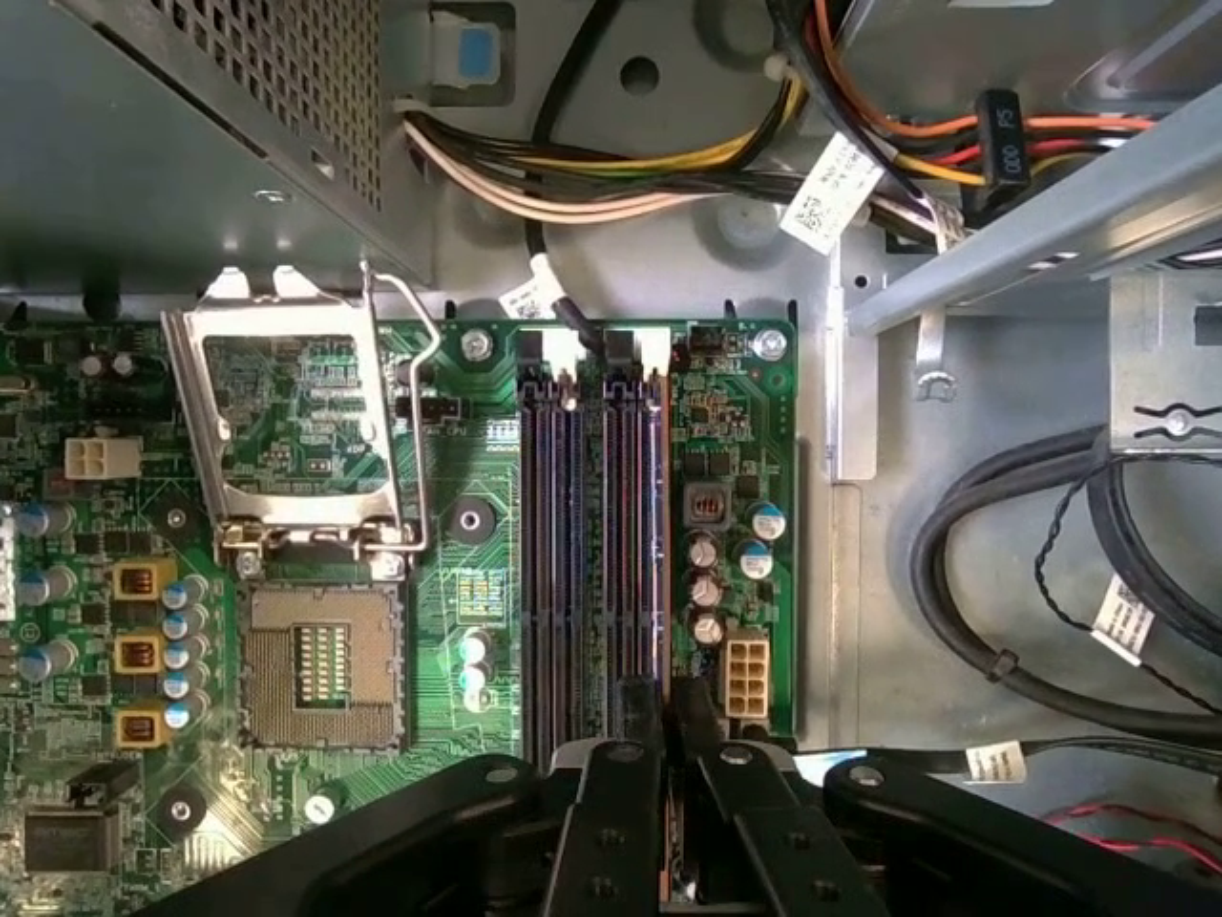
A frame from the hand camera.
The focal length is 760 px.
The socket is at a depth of 19.0 centimeters.
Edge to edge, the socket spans 3.9 centimeters.
